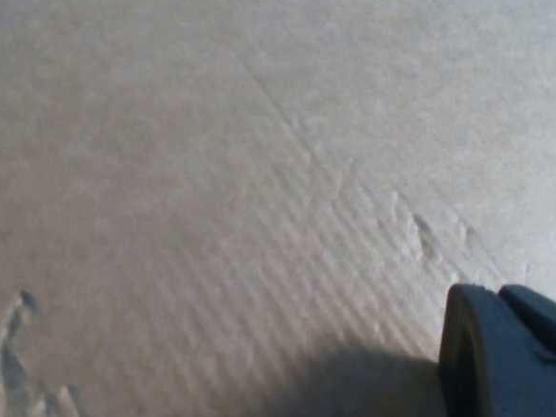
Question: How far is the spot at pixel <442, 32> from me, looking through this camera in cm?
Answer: ~19.4 cm

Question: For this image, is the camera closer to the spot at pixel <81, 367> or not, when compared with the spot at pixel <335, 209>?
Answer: Yes

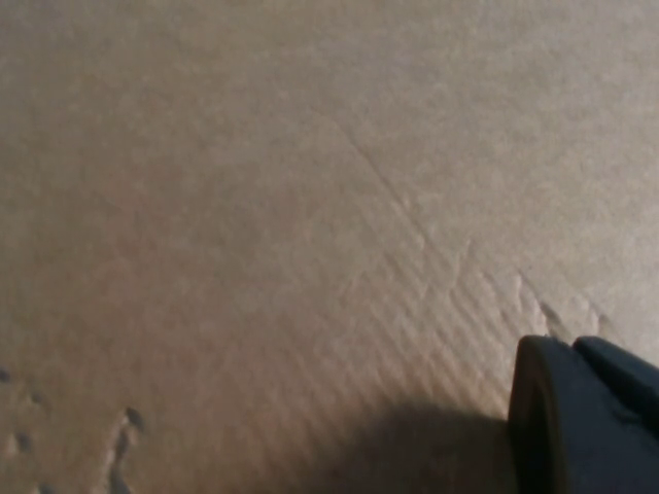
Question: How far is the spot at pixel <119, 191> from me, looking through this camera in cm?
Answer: ~13.6 cm

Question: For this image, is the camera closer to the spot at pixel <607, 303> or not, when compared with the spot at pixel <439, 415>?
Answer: No

